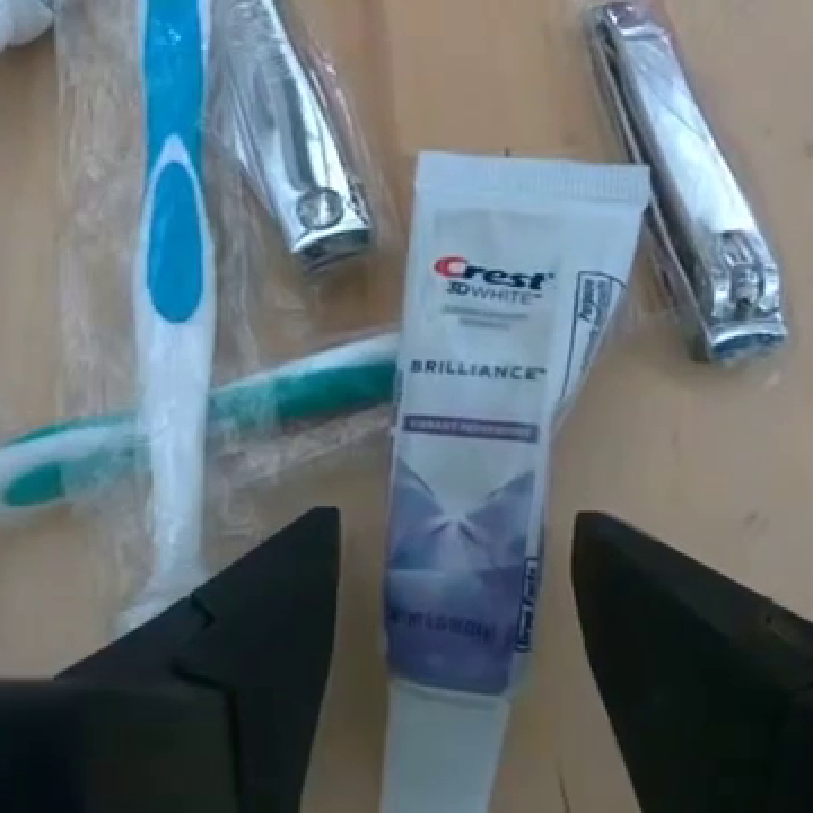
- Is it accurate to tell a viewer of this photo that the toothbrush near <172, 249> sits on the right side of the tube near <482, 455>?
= no
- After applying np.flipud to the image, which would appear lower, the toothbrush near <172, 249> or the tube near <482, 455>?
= the toothbrush
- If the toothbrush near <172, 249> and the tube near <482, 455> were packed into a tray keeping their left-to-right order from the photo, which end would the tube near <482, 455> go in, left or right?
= right
